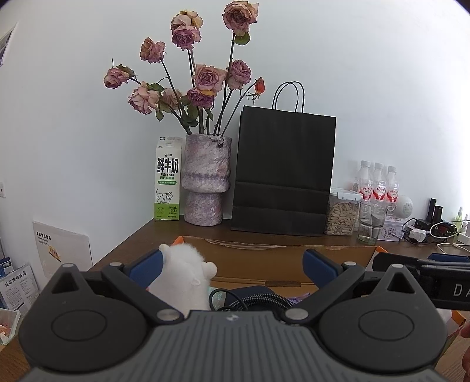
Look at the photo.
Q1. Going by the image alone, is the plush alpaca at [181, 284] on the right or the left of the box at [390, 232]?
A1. left

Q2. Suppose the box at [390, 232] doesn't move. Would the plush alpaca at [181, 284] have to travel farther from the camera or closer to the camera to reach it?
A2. farther

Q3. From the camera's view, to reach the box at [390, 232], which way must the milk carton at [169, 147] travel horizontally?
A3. right

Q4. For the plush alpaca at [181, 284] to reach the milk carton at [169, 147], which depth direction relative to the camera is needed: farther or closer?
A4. farther

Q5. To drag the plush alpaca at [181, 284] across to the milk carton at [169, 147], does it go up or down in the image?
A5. up

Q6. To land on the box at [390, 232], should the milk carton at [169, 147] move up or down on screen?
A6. down

